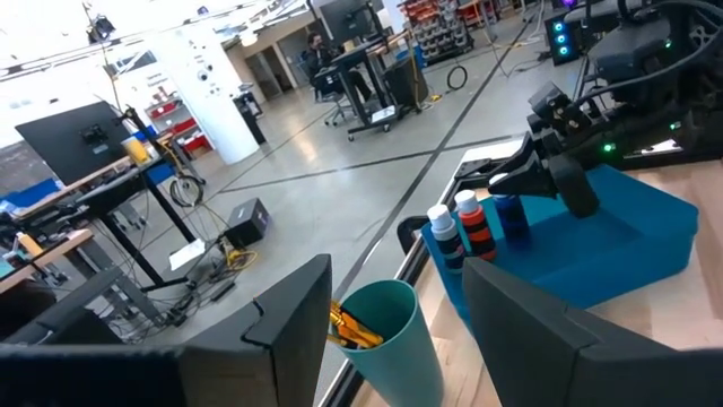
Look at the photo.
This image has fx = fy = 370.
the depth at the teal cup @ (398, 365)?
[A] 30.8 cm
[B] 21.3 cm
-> [A] 30.8 cm
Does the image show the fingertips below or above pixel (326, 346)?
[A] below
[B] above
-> [B] above
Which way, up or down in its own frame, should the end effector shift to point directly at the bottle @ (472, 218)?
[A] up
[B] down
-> [B] down
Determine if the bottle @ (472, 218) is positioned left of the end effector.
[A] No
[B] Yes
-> [A] No
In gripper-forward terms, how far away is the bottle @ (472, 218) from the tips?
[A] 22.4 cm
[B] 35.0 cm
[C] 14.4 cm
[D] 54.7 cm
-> [B] 35.0 cm
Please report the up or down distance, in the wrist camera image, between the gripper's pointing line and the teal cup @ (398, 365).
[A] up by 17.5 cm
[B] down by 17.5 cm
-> [B] down by 17.5 cm
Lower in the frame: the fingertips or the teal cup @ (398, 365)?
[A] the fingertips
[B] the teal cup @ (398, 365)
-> [B] the teal cup @ (398, 365)
